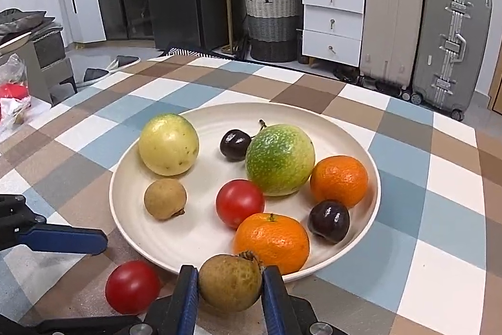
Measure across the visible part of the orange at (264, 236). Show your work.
True span ≈ 4.0 cm
Endpoints: (239, 225), (308, 255)
Apparent span = √((308 - 239)² + (255 - 225)²) = 75 px
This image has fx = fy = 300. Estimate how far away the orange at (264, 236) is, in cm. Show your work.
Distance = focal length × true span / apparent span = 300 × 4.0 / 75 = 16.0 cm
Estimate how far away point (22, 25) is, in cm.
111.5
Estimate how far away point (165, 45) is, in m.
2.071
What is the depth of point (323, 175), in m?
0.187
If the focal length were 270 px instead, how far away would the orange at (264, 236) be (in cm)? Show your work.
Distance = focal length × true span / apparent span = 270 × 4.0 / 75 = 14.4 cm
